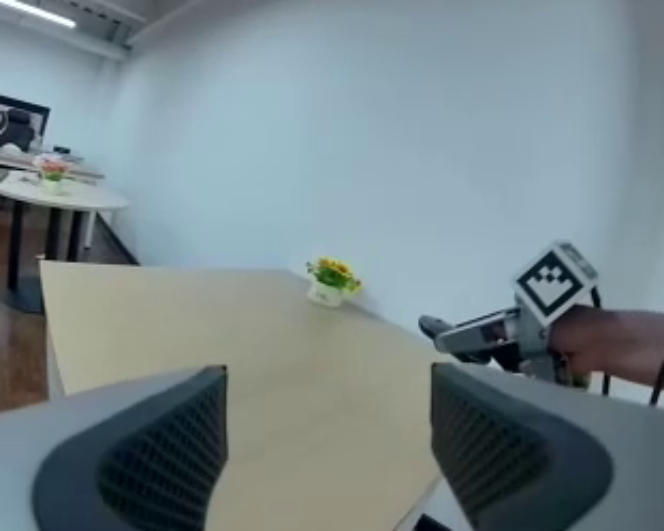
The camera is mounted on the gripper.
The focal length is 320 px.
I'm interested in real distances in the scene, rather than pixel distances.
| straight-line distance the spot at x=374, y=152 to the spot at x=462, y=222 | 47 cm |
| true distance the spot at x=438, y=293 to the spot at x=218, y=350 | 76 cm |
| depth reading for the spot at x=374, y=152 | 127 cm |
| foreground pick, the spot at x=240, y=163 vs the spot at x=438, y=293 | The spot at x=438, y=293 |
| the spot at x=462, y=222 depth | 106 cm |
